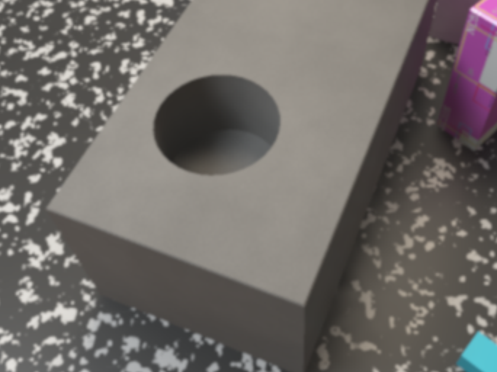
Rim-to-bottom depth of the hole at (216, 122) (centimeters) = 3.4
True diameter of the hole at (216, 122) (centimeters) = 4.6
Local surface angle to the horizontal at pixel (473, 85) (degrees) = 90
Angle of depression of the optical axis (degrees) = 57
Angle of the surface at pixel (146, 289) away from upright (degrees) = 0
